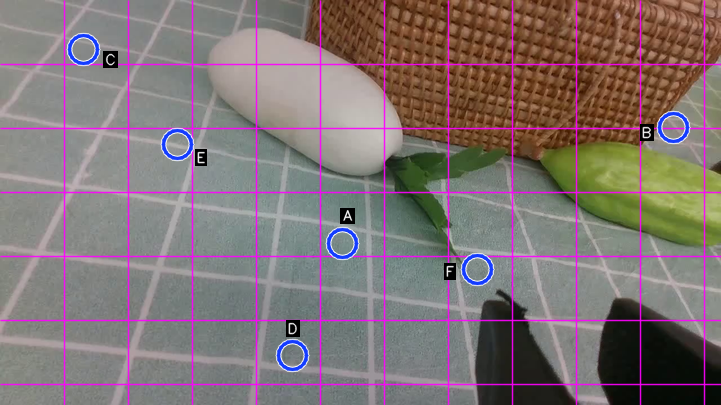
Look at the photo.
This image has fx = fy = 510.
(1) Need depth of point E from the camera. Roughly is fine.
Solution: 292 millimetres.
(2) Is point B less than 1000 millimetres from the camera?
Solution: Yes.
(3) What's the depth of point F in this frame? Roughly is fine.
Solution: 292 millimetres.
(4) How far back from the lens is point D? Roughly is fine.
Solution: 222 millimetres.
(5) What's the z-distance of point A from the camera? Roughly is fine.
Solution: 276 millimetres.
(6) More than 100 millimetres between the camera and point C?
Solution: Yes.
